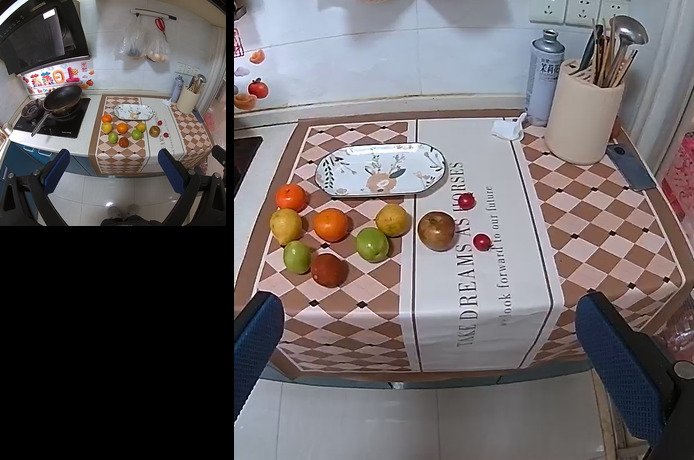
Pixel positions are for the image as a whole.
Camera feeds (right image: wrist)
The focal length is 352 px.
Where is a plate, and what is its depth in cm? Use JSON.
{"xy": [421, 181], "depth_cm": 72.5}
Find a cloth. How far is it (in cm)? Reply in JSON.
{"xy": [471, 291], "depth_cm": 55.4}
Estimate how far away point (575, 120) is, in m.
0.686
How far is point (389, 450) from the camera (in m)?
0.960
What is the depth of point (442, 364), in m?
0.672
